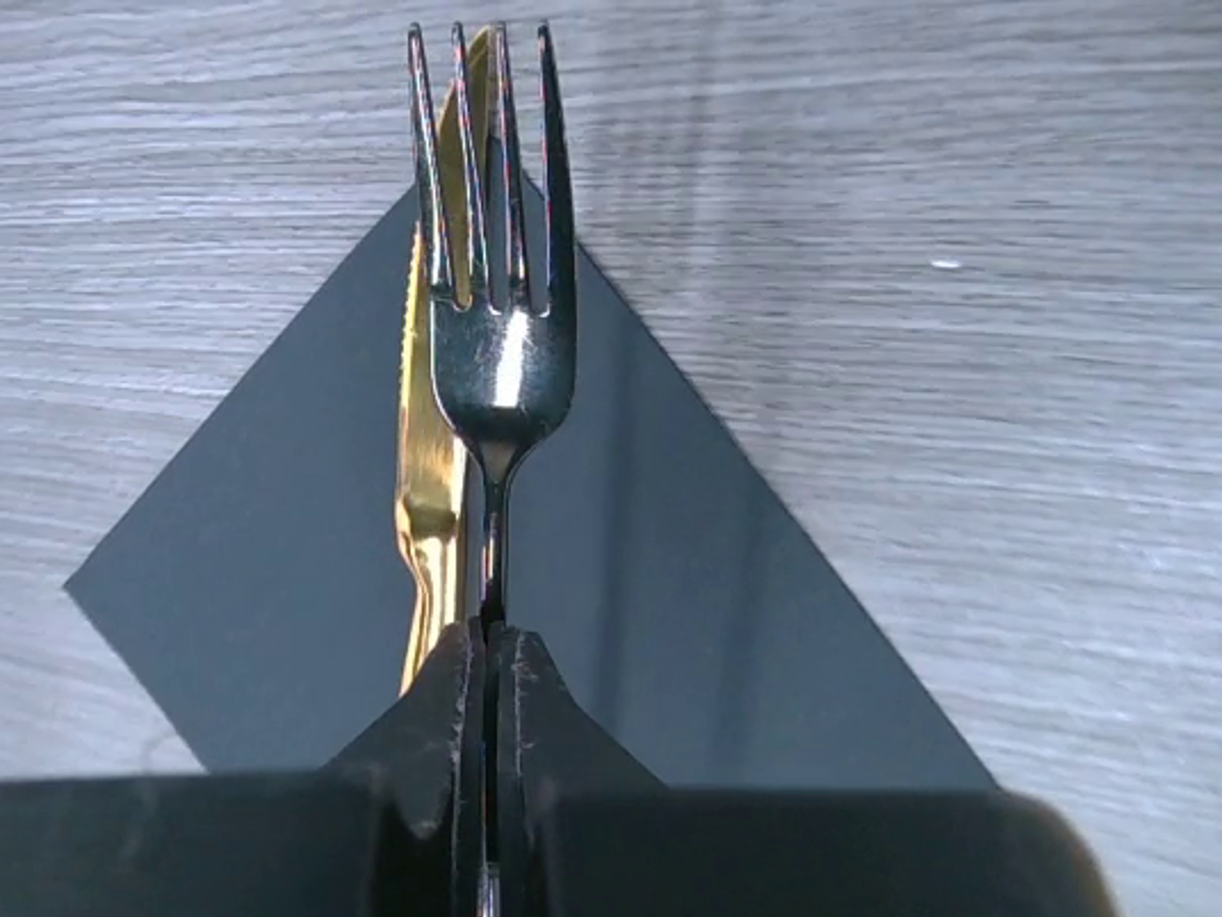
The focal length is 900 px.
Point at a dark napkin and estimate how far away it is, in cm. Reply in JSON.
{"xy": [249, 591], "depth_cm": 25.8}
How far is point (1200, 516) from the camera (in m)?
0.163
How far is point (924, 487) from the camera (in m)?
0.180
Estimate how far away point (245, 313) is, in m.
0.230
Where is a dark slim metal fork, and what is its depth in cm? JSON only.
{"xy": [502, 366], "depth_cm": 13.7}
